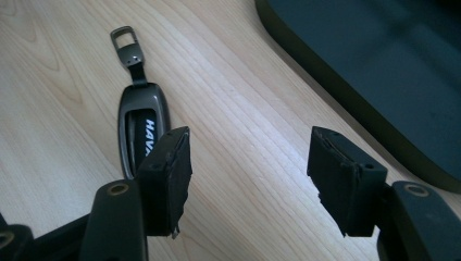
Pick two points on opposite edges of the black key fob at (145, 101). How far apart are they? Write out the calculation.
True span ≈ 3.5 cm
Edge pixels: (120, 103), (165, 100)
Apparent span = √((165 - 120)² + (103 - 100)²) = 45 px
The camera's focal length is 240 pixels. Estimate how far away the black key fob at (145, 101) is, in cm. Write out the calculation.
Depth = focal length · true span / apparent span = 240 · 3.5 / 45 = 18.7 cm
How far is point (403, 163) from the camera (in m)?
0.187
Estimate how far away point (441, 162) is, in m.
0.189
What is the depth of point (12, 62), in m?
0.212
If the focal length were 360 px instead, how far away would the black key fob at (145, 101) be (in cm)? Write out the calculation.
Depth = focal length · true span / apparent span = 360 · 3.5 / 45 = 28.0 cm
